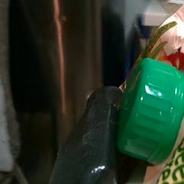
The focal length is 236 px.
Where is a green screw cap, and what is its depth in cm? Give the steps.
Pixel: (153, 110)
Endpoints: (135, 158), (167, 63)
Apparent span = sqrt((167 - 135)^2 + (158 - 63)^2) = 100 px
Physical span: about 2.8 cm
Depth = focal length * physical span / apparent span = 236 * 2.8 / 100 = 6.6 cm
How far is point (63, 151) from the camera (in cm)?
6.3
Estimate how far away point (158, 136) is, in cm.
6.3
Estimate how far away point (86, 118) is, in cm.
7.0
